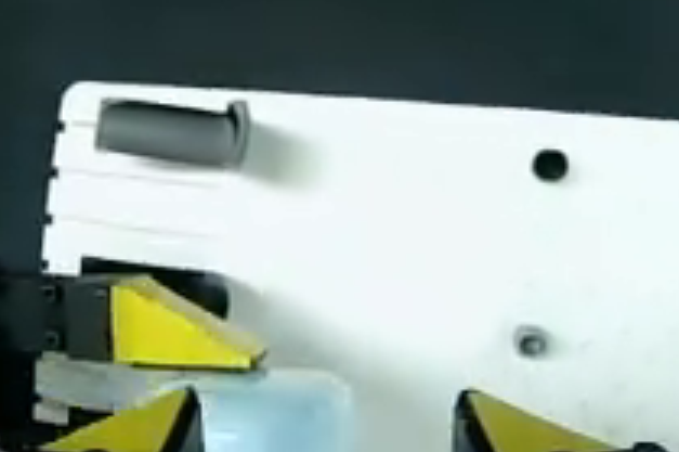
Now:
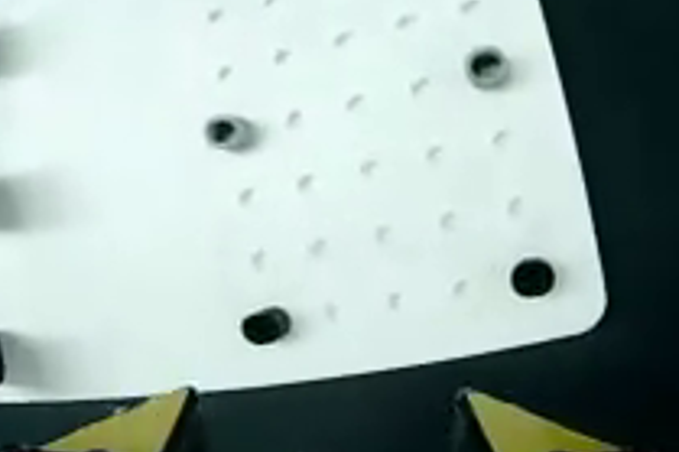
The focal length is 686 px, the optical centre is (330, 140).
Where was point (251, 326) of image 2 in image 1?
out of view
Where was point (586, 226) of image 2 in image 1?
out of view
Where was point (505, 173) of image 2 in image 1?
out of view
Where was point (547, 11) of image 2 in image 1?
out of view
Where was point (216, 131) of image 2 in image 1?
[523, 338]
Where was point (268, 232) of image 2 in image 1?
hidden
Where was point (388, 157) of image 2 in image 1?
[653, 400]
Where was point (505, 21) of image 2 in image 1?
out of view
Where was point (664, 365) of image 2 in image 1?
out of view
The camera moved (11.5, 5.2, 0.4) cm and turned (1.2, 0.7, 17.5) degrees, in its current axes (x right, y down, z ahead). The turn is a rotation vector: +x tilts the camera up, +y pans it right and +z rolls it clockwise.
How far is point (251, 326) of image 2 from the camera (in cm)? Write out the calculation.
Match in image 1: out of view, so can't triangulate
Depth by eye: about 19.9 cm
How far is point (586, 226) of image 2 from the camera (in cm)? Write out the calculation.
Match in image 1: out of view, so can't triangulate
Depth by eye: about 18.4 cm
